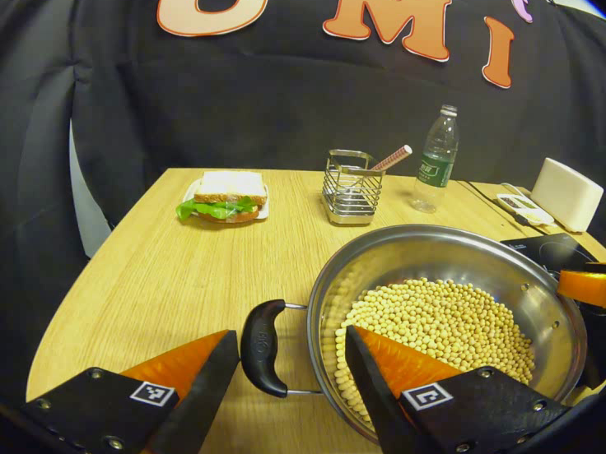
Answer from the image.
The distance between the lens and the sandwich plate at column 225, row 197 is 35.6 centimetres.
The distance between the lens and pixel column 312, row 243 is 35.8 centimetres.
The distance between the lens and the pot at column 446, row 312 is 23.8 centimetres.
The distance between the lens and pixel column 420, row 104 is 60.1 centimetres.
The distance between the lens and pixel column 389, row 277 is 26.6 centimetres.
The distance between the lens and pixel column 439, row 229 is 26.5 centimetres.
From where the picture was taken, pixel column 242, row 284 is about 27.5 centimetres away.
